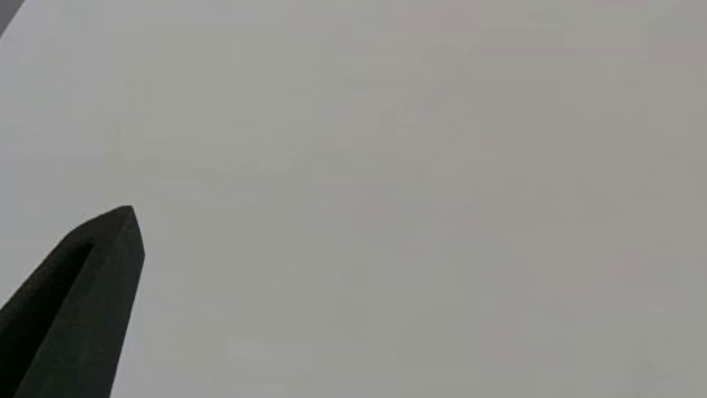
1. What's the range from the camera to the surface at column 680, row 83?
Options: 25 cm | 43 cm
43 cm
2. Depth check: which is nearer the camera, the surface at column 246, row 80 or the surface at column 143, row 307?
Options: the surface at column 246, row 80 | the surface at column 143, row 307
the surface at column 143, row 307
3. Distance of the surface at column 168, row 321 from the lens?
Options: 15 cm | 33 cm
33 cm
